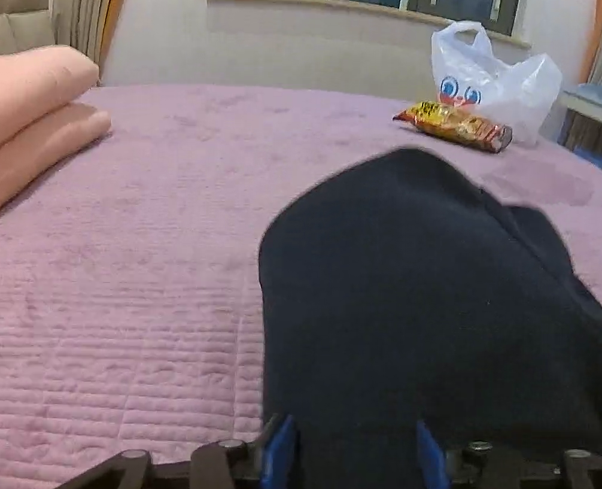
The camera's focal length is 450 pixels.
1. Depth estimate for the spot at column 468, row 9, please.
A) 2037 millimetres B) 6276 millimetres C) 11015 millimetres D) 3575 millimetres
A)
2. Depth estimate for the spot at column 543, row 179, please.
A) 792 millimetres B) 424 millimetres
A)
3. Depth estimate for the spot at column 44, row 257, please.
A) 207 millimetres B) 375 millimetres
B)
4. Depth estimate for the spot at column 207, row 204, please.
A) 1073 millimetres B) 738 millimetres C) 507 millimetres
C)
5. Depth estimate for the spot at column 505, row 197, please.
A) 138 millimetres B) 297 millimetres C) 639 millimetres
C)
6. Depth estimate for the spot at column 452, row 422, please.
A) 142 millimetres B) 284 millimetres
A)
